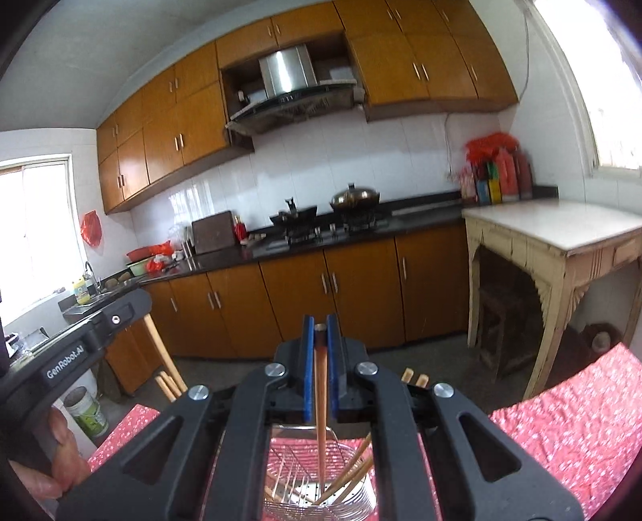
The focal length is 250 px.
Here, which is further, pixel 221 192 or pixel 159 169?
pixel 221 192

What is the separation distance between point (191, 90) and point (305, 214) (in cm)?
128.2

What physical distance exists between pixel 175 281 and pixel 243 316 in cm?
55.1

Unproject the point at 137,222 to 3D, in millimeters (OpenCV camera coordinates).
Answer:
(-1932, -414, 2066)

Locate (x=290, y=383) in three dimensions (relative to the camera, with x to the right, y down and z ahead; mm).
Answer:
(-10, 41, 76)

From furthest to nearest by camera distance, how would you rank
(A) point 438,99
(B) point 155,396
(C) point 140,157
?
1. (C) point 140,157
2. (B) point 155,396
3. (A) point 438,99

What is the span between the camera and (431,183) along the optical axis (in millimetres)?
1604

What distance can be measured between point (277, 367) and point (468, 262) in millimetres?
1375

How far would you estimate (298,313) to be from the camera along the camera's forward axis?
1.407m

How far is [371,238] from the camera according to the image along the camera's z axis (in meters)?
1.219

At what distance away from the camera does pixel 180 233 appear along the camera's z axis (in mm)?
1922

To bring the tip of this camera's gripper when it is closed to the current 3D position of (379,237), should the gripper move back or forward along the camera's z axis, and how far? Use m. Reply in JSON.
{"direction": "forward", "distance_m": 1.083}

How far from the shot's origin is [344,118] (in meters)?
1.565

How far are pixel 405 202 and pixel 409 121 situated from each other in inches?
24.22

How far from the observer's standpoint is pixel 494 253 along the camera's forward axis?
106.2cm

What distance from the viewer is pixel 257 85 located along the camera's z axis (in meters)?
1.554

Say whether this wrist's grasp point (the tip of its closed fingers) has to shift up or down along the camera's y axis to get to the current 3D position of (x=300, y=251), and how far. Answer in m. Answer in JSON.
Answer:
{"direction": "up", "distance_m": 0.090}

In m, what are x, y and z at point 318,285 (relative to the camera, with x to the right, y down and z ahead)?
(-0.008, 0.129, 1.333)

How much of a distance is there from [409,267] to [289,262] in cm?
64.0

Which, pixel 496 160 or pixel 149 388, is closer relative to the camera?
pixel 496 160

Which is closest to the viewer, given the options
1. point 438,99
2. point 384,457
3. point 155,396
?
point 384,457

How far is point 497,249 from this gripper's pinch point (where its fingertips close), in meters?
0.940

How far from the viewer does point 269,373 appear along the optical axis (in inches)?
3.01

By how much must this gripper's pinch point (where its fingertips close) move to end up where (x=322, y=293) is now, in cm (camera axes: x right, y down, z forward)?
(1.0, 14.0, 121.6)

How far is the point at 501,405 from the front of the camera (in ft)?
2.362

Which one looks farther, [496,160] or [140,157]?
[140,157]

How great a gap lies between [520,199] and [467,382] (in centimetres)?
115.4
